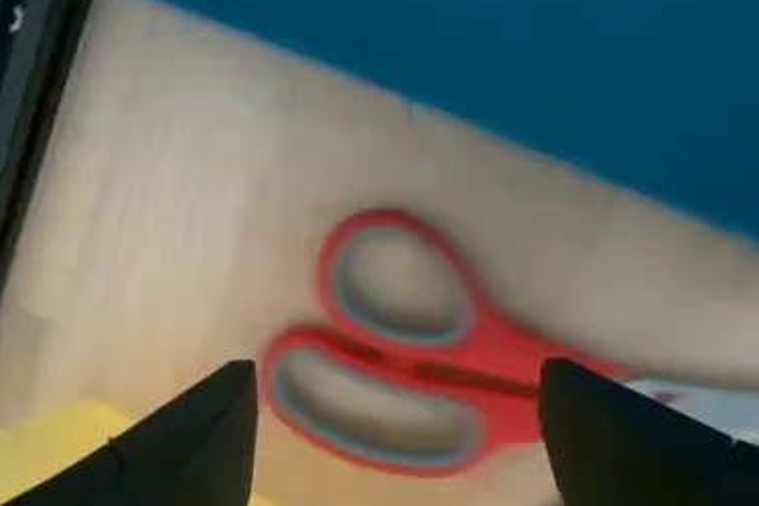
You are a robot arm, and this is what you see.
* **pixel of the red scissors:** (410,346)
